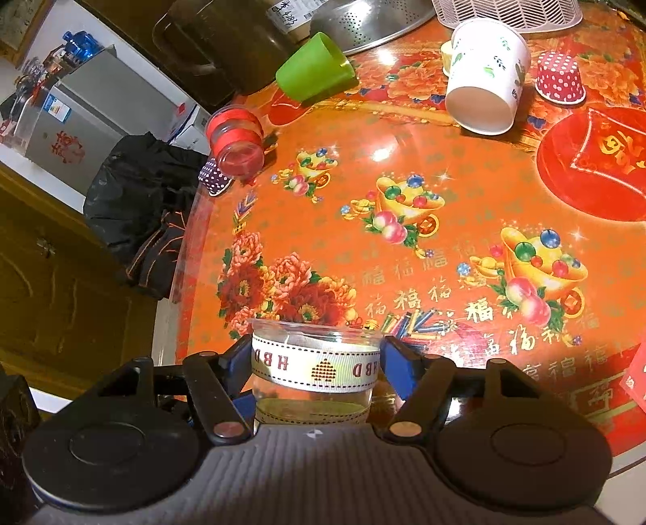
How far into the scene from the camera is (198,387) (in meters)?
0.07

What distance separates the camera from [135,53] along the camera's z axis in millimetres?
1154

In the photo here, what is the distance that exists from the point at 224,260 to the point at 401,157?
0.20m

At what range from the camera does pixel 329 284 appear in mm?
217

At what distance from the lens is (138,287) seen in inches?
39.36

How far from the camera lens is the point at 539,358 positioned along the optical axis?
0.397 feet

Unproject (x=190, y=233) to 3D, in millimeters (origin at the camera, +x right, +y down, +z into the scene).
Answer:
(-171, -49, 377)

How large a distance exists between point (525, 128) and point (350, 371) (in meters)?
0.22

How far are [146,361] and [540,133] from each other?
0.890 ft

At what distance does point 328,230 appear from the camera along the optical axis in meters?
0.24

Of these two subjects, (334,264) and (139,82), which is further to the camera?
(139,82)

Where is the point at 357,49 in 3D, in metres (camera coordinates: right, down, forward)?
(0.057, -0.323, 0.353)

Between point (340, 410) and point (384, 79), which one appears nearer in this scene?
point (340, 410)

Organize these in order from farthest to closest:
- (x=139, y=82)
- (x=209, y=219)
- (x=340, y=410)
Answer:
1. (x=139, y=82)
2. (x=209, y=219)
3. (x=340, y=410)

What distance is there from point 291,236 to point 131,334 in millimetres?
1798

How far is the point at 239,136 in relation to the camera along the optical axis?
0.30m

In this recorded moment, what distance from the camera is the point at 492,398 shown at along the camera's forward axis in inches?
2.53

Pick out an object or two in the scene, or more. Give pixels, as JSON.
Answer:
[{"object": "clear cup", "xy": [315, 370]}]
